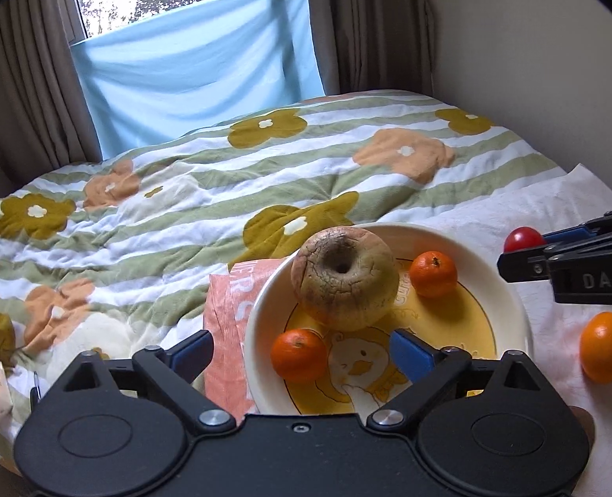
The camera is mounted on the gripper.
1. What depth does the camera see the wrinkled apple @ 344,277 at (cm)?
17.9
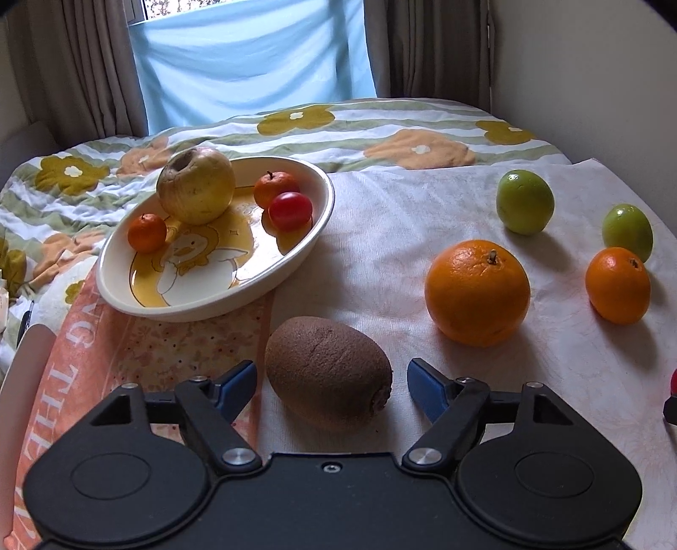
2. What depth does the camera see the flowered bedspread @ 381,127 at (cm)?
86.2
